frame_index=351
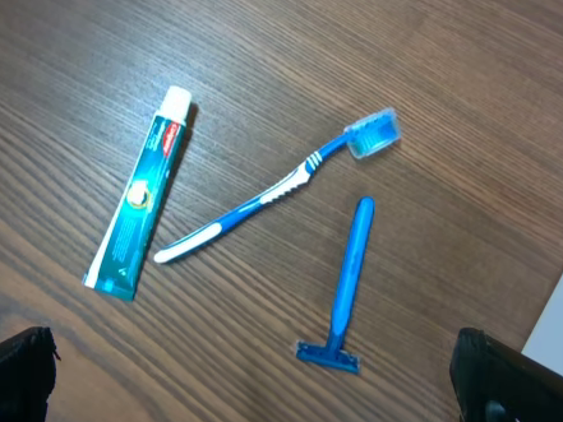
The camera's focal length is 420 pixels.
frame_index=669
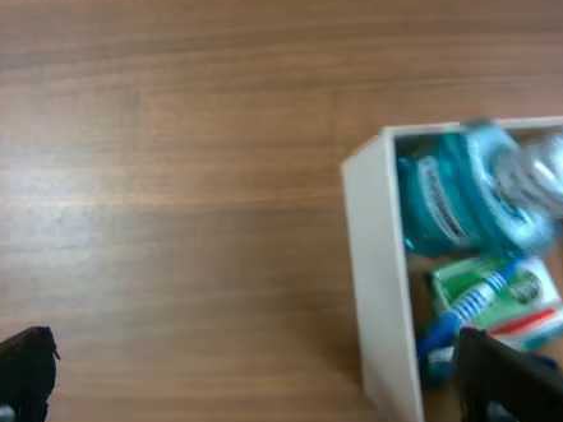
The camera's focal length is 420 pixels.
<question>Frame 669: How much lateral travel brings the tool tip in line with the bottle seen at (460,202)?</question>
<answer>11.5cm right</answer>
